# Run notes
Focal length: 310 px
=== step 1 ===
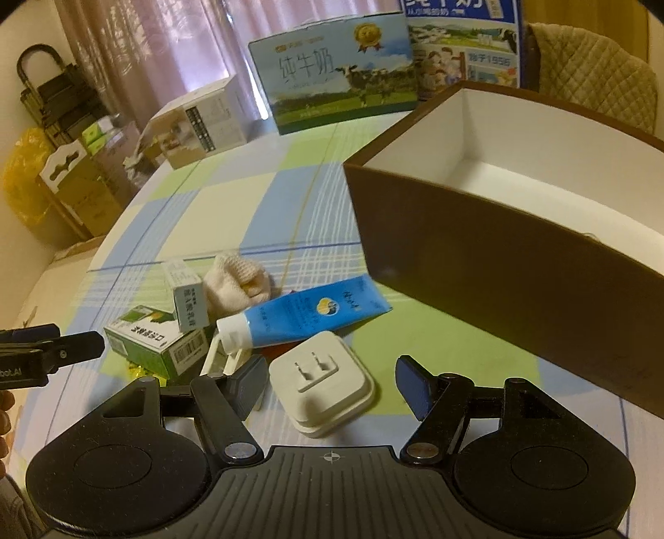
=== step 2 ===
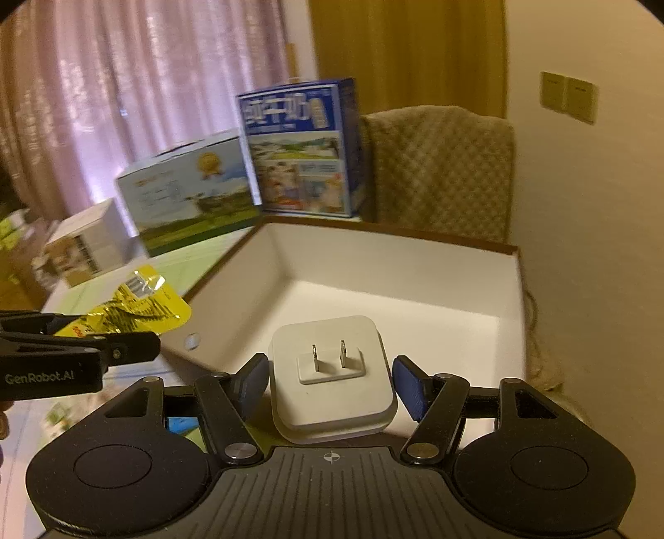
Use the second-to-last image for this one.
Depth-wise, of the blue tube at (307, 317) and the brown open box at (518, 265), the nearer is the brown open box.
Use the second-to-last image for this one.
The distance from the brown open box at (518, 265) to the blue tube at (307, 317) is sixteen centimetres.
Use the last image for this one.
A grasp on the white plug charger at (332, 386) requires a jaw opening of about five centimetres.
